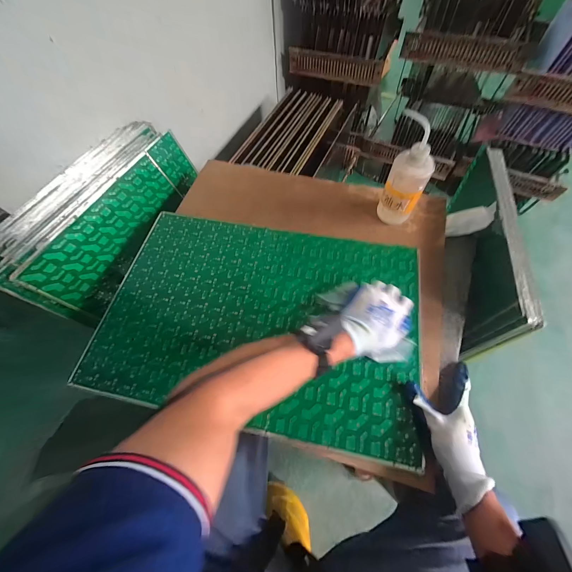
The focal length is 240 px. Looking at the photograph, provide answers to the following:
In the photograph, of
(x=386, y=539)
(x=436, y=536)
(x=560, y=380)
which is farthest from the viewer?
(x=560, y=380)

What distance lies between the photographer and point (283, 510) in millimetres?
606

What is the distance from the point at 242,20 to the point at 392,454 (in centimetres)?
132.7

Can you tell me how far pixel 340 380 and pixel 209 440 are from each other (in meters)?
0.26

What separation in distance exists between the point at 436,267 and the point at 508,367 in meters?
0.76

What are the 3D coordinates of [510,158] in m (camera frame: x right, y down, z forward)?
(0.955, -0.546, 1.041)

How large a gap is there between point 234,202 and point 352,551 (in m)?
0.74

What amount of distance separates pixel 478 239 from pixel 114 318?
0.79m

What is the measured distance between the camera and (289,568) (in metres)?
0.39

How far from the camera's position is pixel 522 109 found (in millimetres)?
934

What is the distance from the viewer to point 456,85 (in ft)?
3.27

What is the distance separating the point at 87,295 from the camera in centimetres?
58.6

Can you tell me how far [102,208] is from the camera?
57.4 centimetres

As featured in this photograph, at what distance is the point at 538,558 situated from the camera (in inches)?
9.83

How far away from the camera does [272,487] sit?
0.71 meters

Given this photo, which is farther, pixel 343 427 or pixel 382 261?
pixel 382 261

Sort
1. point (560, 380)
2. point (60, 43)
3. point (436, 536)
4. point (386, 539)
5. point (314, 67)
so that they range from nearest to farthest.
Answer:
point (436, 536), point (386, 539), point (60, 43), point (560, 380), point (314, 67)

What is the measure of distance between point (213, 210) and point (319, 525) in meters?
0.95

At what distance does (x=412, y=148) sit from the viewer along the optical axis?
0.43 metres

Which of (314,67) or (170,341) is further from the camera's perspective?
(314,67)

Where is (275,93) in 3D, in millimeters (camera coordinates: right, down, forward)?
(-52, -934, 1187)

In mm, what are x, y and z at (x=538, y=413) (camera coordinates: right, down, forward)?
(930, 471, 899)

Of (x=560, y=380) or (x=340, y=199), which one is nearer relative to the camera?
(x=340, y=199)
